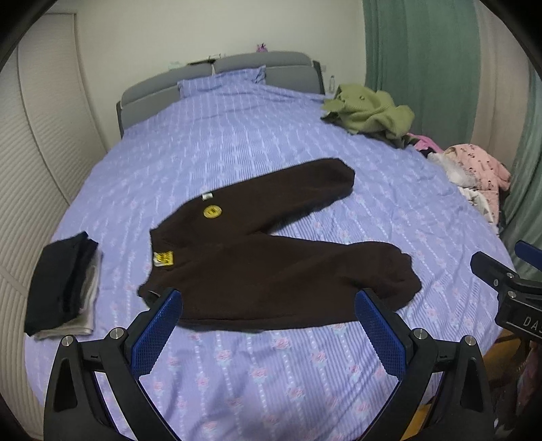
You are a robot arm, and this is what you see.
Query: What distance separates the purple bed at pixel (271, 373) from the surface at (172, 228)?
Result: roughly 35.7 cm
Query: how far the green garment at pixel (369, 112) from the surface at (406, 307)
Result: roughly 81.2 cm
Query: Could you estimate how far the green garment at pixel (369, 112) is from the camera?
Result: roughly 73.6 cm
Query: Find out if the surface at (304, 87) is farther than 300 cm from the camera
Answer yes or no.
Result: no
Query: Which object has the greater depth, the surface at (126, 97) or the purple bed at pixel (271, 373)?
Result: the surface at (126, 97)
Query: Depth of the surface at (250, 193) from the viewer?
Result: roughly 50.8 cm
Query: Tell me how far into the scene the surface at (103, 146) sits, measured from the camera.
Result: roughly 163.8 cm
